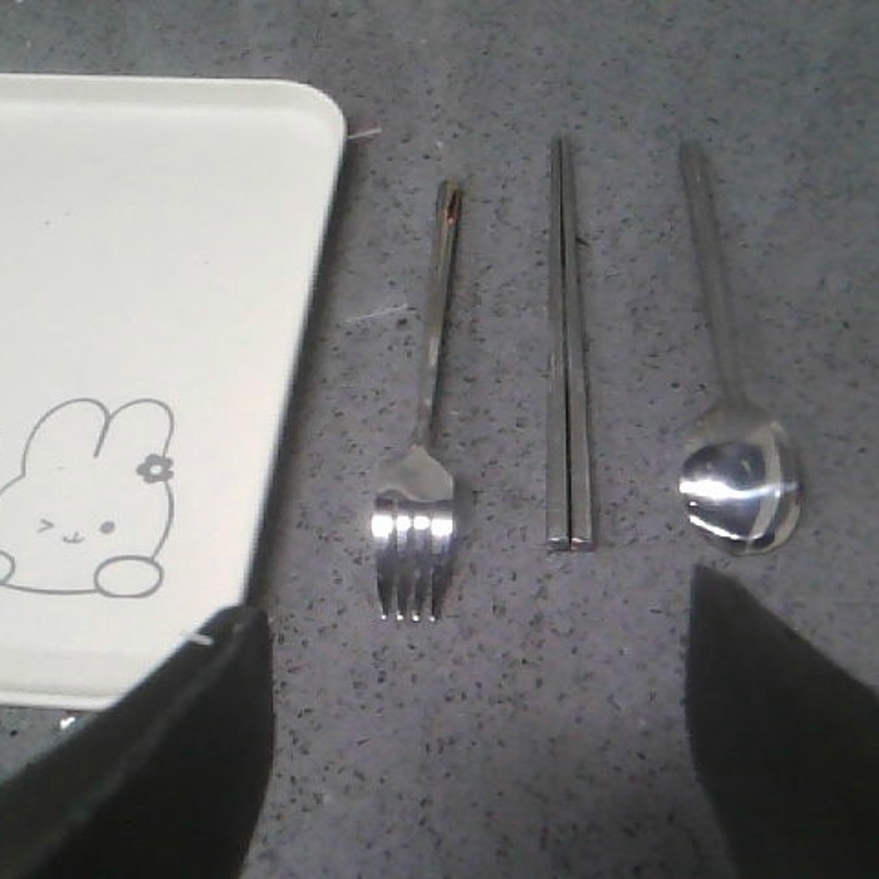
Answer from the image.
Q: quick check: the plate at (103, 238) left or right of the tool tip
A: left
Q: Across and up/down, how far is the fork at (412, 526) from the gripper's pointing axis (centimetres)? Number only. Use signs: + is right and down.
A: (-2.1, +5.7)
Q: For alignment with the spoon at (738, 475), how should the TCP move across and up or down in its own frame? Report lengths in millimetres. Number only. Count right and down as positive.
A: (+81, +46)
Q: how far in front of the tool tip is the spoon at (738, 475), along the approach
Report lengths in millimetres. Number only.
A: 163
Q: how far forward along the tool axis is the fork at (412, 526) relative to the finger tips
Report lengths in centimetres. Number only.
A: 14.8
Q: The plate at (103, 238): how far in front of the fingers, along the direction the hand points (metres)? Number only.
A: 0.254
